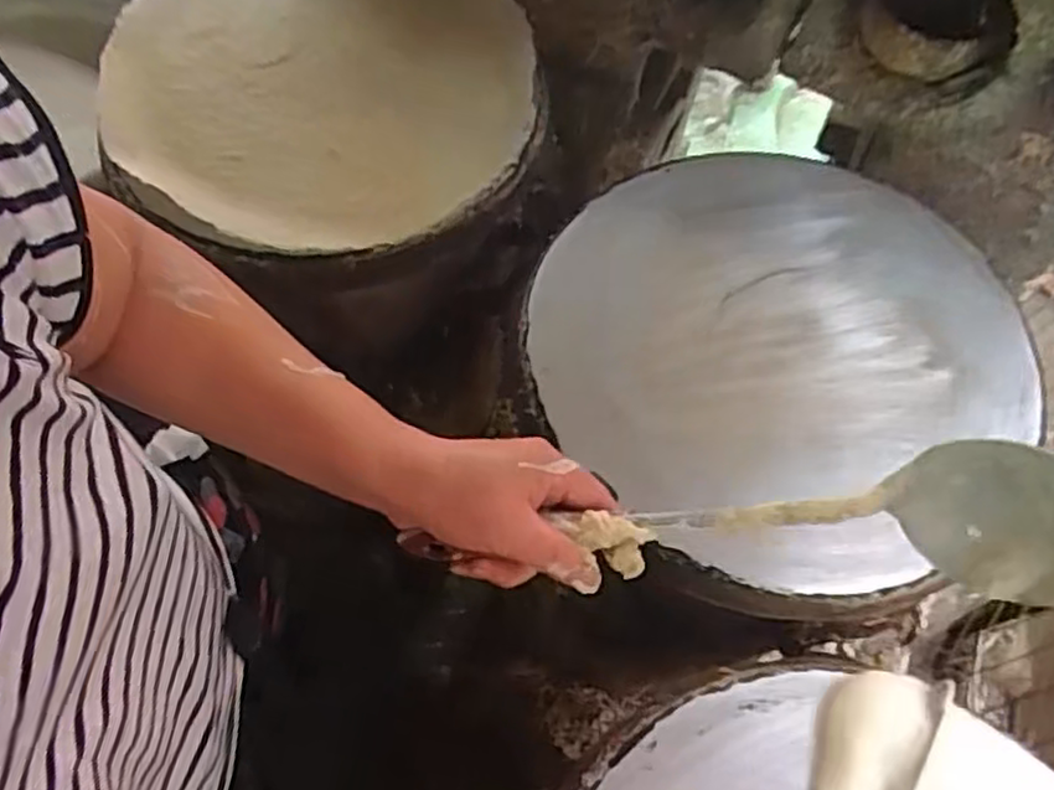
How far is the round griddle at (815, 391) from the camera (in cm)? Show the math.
Endpoints: (527, 366), (1038, 366)
True size ≈ 38.3 cm
Size in pixels = 1038 - 527 = 511 px
Focal length ≈ 810 px
Distance from the camera = focal length × true size / size in pixels = 810 × 38.3 / 511 = 60.7 cm
